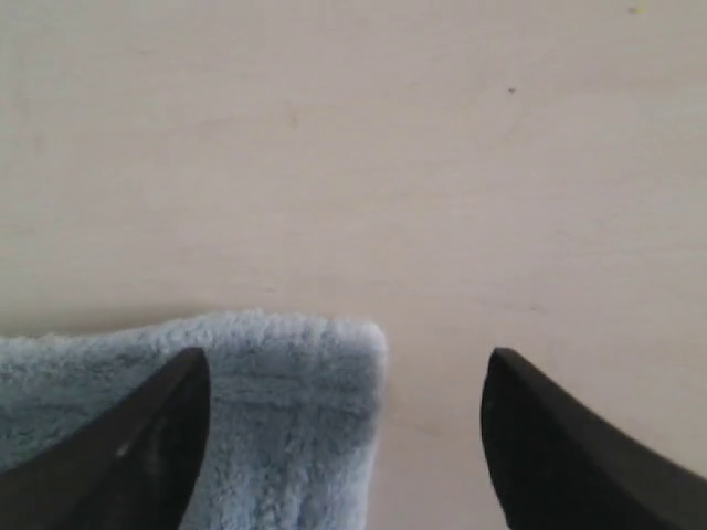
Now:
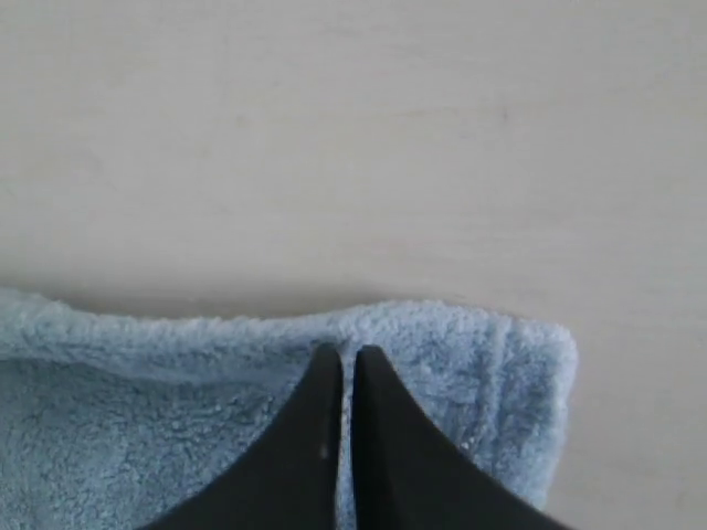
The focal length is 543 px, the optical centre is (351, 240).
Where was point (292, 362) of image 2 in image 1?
[99, 378]
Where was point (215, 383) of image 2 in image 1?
[21, 411]
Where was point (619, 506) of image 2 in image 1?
[432, 471]
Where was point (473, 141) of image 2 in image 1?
[268, 144]
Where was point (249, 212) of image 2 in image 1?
[51, 231]
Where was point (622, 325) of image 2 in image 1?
[415, 299]
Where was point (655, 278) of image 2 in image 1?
[438, 254]
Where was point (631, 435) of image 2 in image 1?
[434, 401]
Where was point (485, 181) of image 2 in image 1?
[283, 180]
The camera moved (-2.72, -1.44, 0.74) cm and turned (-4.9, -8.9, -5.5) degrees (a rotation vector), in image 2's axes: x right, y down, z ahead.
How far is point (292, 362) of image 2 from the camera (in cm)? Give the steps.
Same point in image 1: (99, 378)
Lens distortion: small
Without the rotation = (99, 378) rotated by (4.9, 8.9, 5.5) degrees = (189, 304)
Parallax in x = 189 - 292 = -103 px
Pixels from centre = 189 - 351 = -162 px
Depth = (focal length * move right - pixels from centre * move ahead) / parallax = (543 * (-2.72) - (-162) * 0.74) / (-103) = (-1476.96 - (-119.88)) / (-103) = -1357.08 / (-103) = 13.2 cm
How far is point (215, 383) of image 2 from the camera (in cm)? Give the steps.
Same point in image 1: (21, 411)
Lens distortion: small
Without the rotation = (21, 411) rotated by (4.9, 8.9, 5.5) degrees = (121, 325)
Parallax in x = 121 - 215 = -94 px
Pixels from centre = 121 - 351 = -230 px
Depth = (focal length * move right - pixels from centre * move ahead) / parallax = (543 * (-2.72) - (-230) * 0.74) / (-94) = (-1476.96 - (-170.2)) / (-94) = -1306.76 / (-94) = 13.9 cm
